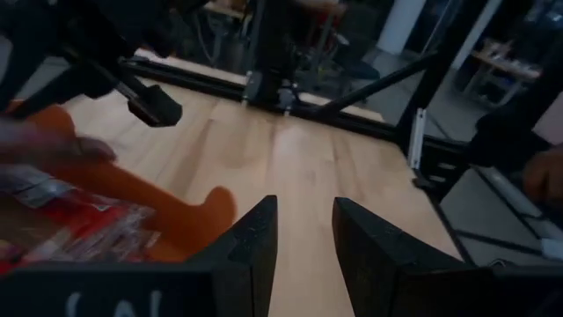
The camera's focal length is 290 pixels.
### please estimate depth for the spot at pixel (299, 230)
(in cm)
41.0

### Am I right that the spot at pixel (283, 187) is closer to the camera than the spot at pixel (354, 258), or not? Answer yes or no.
No.

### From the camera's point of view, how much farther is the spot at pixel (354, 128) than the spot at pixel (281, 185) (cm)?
25.2

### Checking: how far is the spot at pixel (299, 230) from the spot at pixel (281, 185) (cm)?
9.8

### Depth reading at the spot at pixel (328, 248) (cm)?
39.6

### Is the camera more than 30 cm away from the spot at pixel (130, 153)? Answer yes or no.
Yes.

